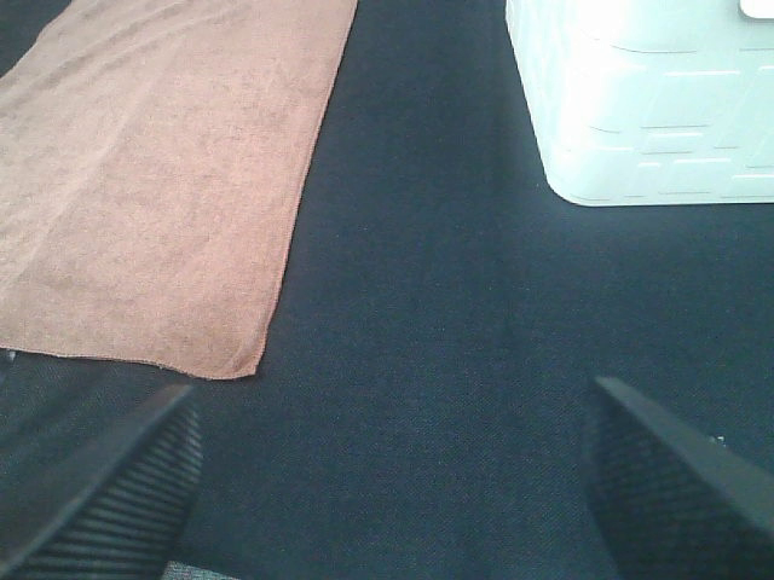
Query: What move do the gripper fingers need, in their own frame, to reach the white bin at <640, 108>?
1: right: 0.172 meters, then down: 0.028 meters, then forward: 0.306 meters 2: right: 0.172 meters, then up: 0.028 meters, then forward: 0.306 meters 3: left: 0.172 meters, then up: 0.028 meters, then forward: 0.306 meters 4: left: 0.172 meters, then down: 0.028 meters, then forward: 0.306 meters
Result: 2
